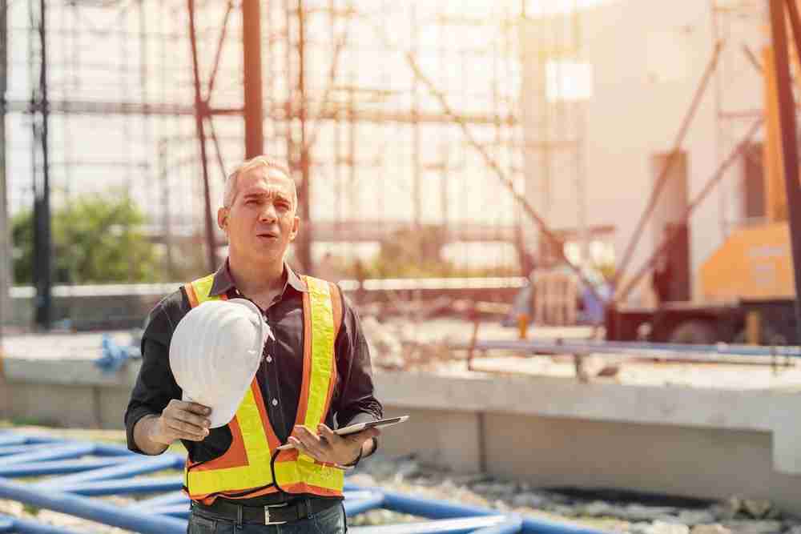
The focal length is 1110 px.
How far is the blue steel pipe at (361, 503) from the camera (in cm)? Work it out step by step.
Endpoints: (344, 506), (383, 494)
Actual size ≈ 17.1 cm
Size in pixels = √((383 - 344)² + (506 - 494)²) = 41 px
Distance = focal length × actual size / size in pixels = 1110 × 17.1 / 41 = 463.0 cm
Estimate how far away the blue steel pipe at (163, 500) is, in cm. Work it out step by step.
Endpoints: (130, 505), (187, 496)
Actual size ≈ 25.2 cm
Size in pixels = √((187 - 130)² + (505 - 496)²) = 58 px
Distance = focal length × actual size / size in pixels = 1110 × 25.2 / 58 = 482.3 cm
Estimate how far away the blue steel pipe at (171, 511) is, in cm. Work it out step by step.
Endpoints: (153, 511), (190, 511)
Actual size ≈ 15.3 cm
Size in pixels = 190 - 153 = 37 px
Distance = focal length × actual size / size in pixels = 1110 × 15.3 / 37 = 459.0 cm
